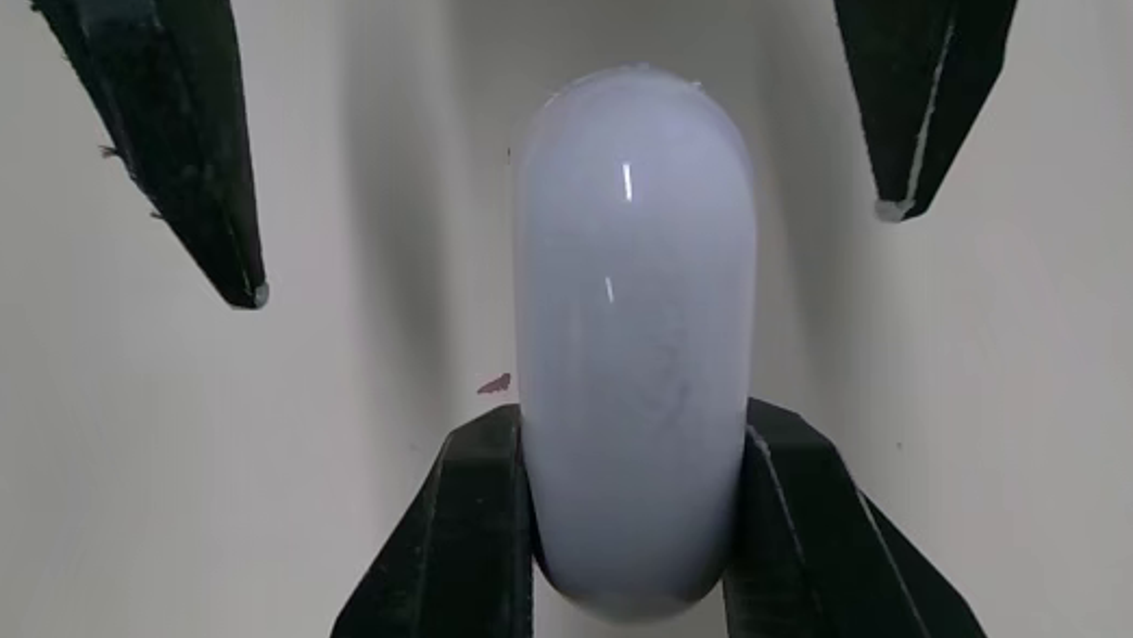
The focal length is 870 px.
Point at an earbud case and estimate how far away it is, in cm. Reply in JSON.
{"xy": [632, 320], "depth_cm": 6.8}
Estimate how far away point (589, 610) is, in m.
0.078
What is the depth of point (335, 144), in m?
0.168
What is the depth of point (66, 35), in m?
0.073
